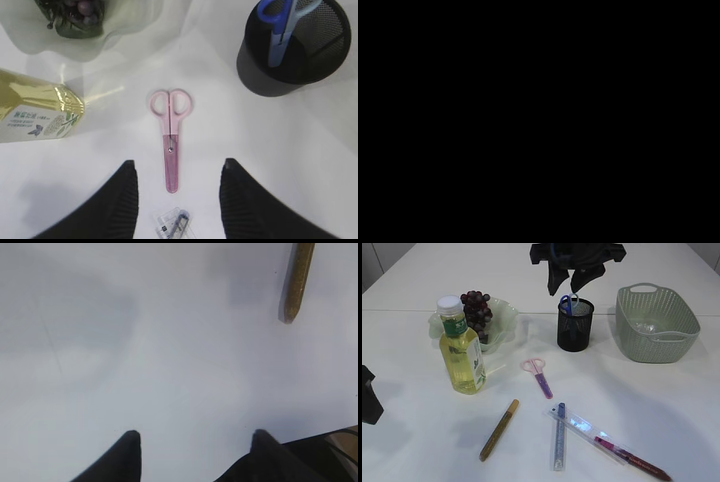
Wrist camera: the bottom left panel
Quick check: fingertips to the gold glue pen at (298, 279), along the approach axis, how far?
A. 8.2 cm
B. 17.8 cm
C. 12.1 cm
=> B
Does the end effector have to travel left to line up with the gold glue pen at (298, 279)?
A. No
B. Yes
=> A
